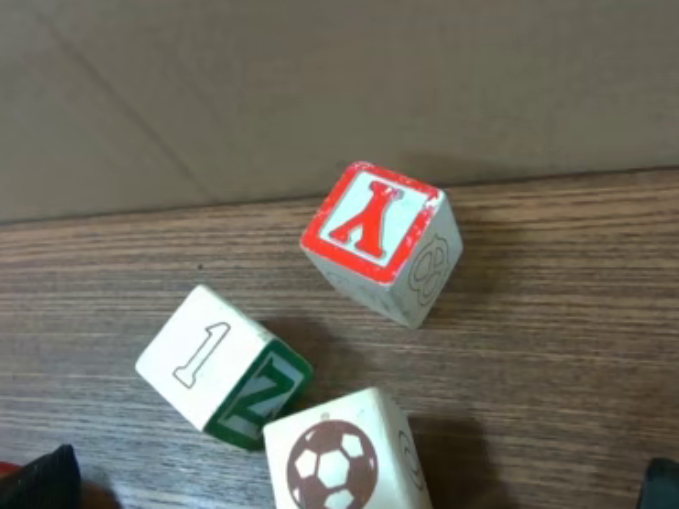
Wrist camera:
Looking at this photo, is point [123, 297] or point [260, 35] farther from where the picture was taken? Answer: point [123, 297]
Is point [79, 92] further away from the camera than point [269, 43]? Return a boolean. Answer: true
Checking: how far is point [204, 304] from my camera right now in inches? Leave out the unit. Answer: 6
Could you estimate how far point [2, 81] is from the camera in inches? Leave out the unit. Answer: 7
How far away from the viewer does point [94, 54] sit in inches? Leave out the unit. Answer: 6
